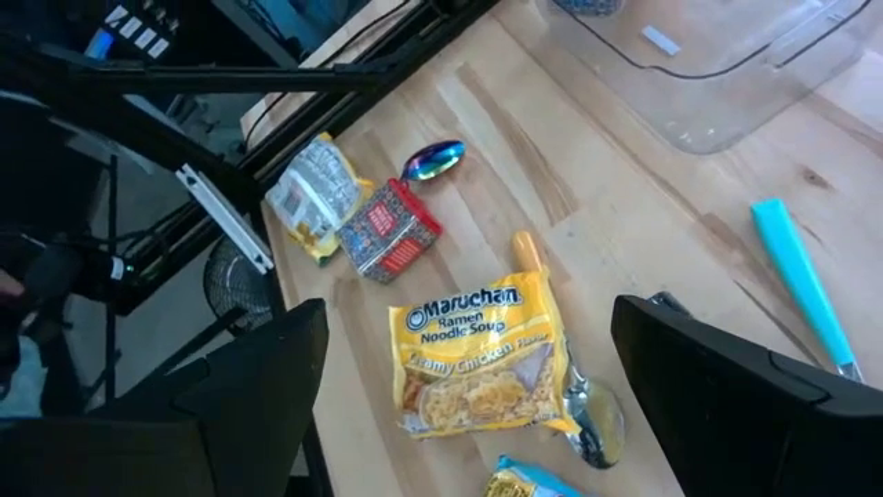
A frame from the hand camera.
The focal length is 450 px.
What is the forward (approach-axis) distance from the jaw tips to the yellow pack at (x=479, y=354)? 7.4 inches
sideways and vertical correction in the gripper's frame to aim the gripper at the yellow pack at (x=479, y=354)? 0.7 inches right, then 5.3 inches down
